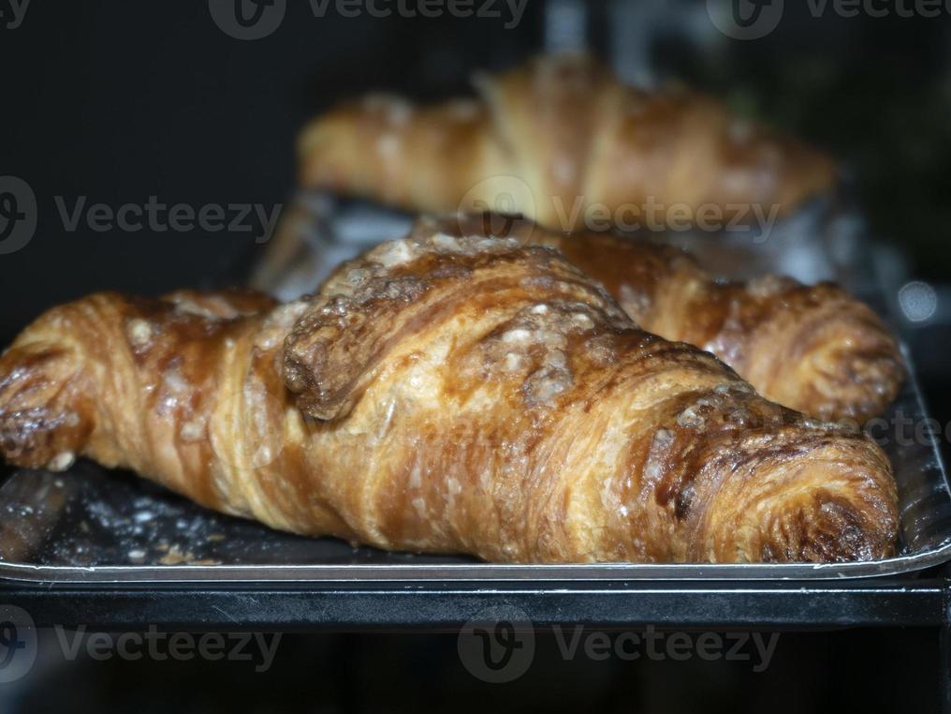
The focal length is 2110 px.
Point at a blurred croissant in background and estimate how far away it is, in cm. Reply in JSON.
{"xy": [559, 150], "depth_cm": 60.7}
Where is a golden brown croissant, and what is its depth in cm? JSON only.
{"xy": [445, 420], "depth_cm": 37.9}
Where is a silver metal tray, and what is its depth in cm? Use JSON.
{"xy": [243, 549], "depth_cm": 40.1}
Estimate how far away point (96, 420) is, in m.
0.407
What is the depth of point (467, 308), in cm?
38.2
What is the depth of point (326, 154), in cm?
62.3
